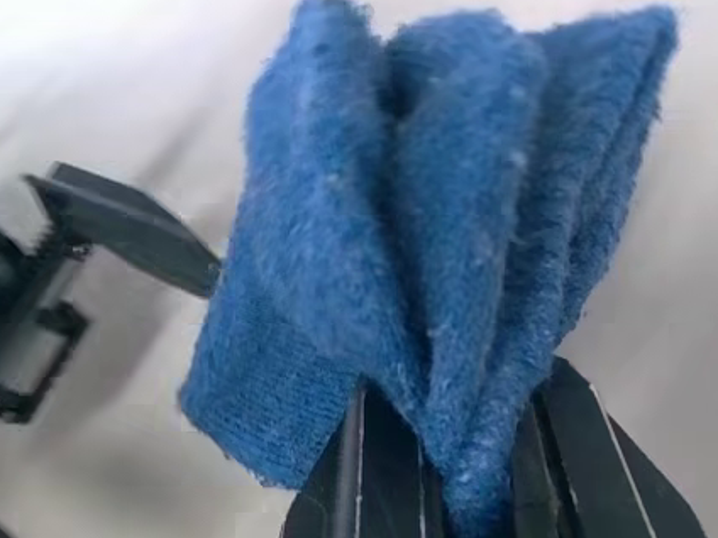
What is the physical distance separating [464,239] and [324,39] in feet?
0.113

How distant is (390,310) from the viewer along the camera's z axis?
6.7 centimetres

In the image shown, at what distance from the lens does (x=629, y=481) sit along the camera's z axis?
61 mm

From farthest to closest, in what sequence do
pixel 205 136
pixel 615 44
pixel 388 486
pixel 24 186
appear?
pixel 205 136, pixel 24 186, pixel 615 44, pixel 388 486

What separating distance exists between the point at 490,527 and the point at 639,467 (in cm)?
1.6

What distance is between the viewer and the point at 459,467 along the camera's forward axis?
6.3 centimetres

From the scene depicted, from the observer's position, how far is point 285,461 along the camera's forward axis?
0.107m

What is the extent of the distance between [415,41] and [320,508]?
59 millimetres

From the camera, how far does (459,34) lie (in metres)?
0.082

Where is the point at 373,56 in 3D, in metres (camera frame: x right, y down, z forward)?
(0.002, -0.027, 0.085)

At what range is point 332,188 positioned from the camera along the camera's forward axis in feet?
0.232

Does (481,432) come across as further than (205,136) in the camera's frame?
No

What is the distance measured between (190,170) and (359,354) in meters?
0.211

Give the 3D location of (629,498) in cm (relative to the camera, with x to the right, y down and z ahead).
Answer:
(2.5, 2.1, 6.0)

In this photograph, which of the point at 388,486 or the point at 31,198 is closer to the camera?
the point at 388,486

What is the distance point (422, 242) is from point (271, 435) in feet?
0.173

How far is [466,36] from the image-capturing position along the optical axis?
0.081 metres

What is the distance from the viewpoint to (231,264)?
108 millimetres

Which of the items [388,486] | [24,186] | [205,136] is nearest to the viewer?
[388,486]

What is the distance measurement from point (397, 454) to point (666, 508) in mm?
26

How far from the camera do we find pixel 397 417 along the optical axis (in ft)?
0.221

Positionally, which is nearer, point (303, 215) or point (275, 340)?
point (303, 215)

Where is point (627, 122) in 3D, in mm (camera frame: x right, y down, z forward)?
(32, -17, 79)
